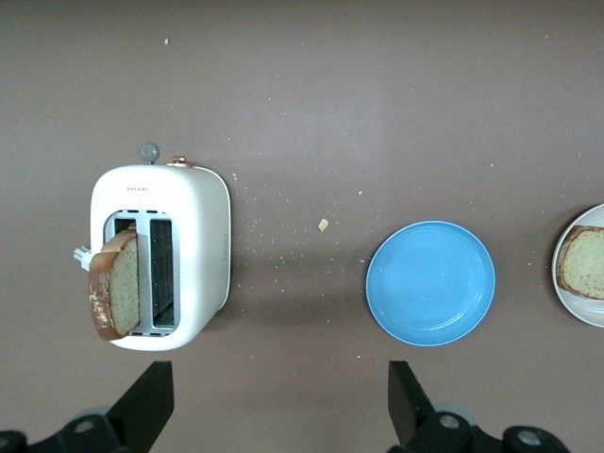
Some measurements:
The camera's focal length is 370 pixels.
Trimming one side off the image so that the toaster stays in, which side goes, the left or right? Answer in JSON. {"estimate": "right"}
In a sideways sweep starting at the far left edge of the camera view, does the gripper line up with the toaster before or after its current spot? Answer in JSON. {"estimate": "before"}
